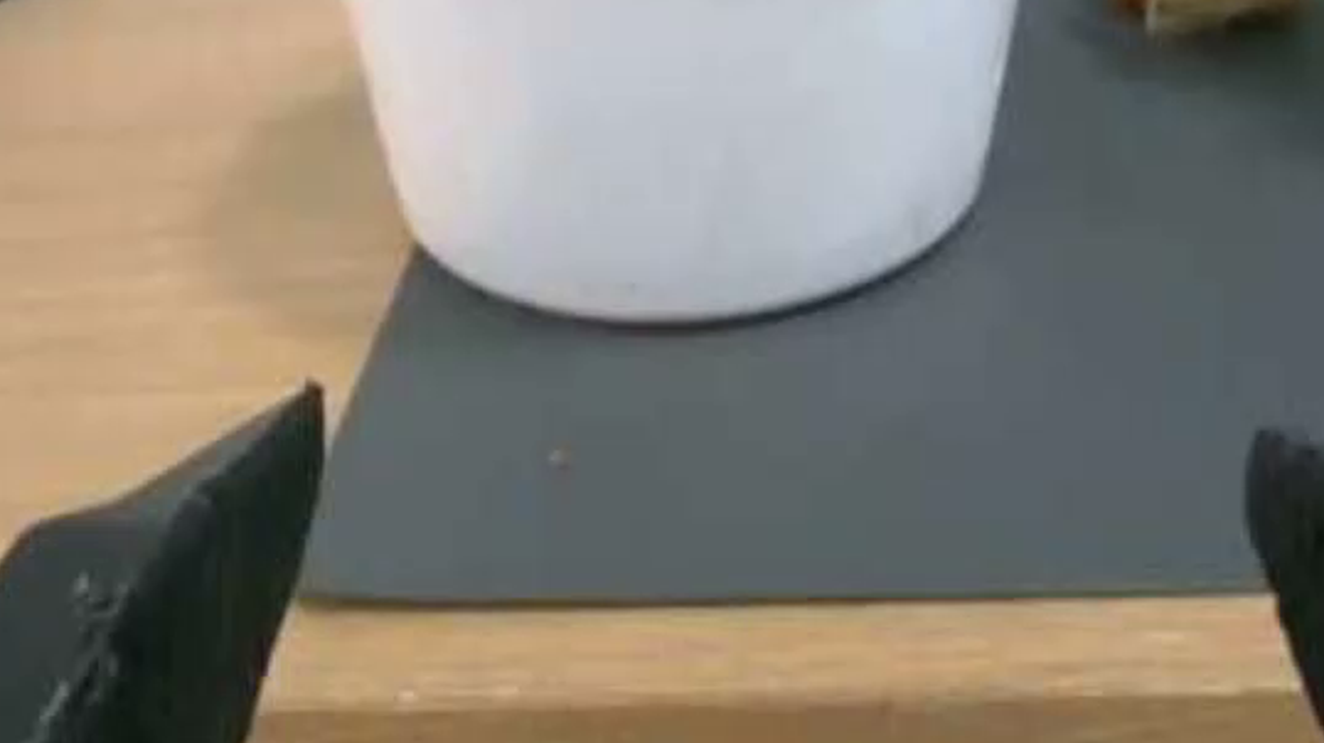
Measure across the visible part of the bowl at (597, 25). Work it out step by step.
Physical size ≈ 18.5 cm
Edges: (354, 33), (1015, 12)
Size in the image = √((1015 - 354)² + (33 - 12)²) = 661 px
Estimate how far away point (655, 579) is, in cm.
27.1
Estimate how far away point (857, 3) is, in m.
0.293
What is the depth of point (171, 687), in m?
0.096
